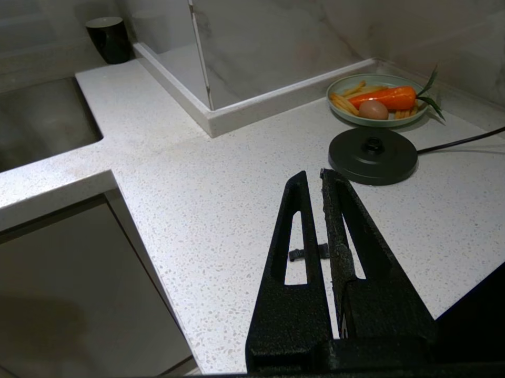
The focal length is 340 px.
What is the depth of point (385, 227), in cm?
45.2
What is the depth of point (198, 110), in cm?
63.4
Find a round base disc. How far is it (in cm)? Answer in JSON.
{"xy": [372, 154], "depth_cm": 54.3}
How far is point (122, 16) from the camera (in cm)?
91.9
